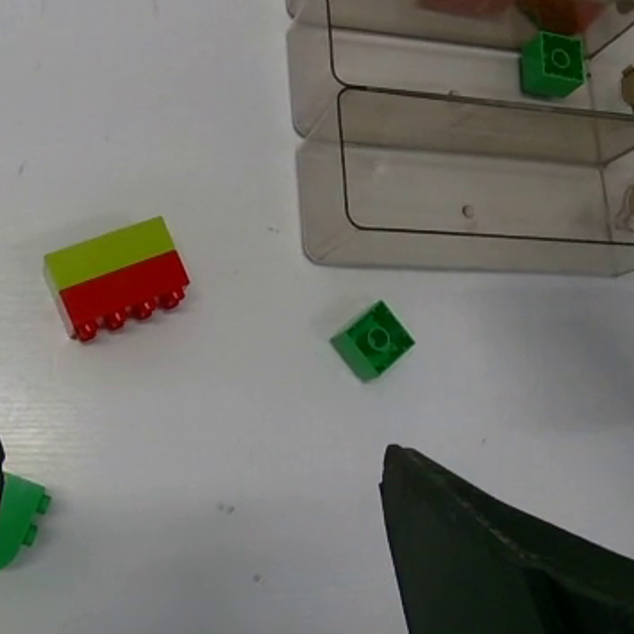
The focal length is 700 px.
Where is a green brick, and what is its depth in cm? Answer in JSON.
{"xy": [372, 343], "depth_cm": 38.5}
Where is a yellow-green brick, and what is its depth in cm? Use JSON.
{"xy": [131, 245], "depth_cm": 35.0}
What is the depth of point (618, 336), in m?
0.456
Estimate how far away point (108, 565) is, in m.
0.355
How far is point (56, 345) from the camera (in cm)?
36.4
